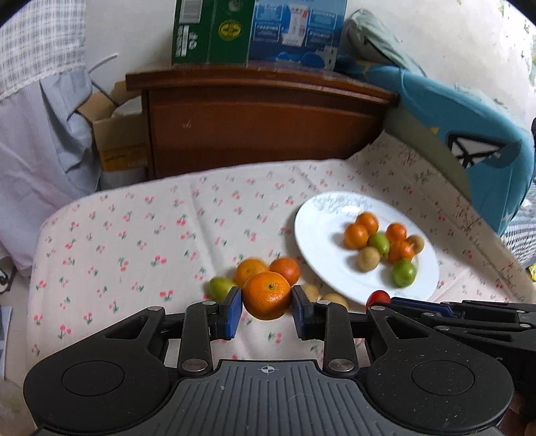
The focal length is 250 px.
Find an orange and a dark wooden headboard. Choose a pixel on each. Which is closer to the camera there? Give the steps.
Orange: pixel (267, 292), depth ≈ 14.1 cm
Dark wooden headboard: pixel (211, 117), depth ≈ 37.3 cm
Depths: 14.1 < 37.3
Answer: orange
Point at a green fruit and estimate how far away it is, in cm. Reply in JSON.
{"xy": [404, 271], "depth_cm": 25.0}
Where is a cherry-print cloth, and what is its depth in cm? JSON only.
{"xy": [116, 253], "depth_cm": 24.9}
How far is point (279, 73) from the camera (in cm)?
33.4
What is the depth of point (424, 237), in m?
0.324
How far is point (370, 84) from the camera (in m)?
0.426
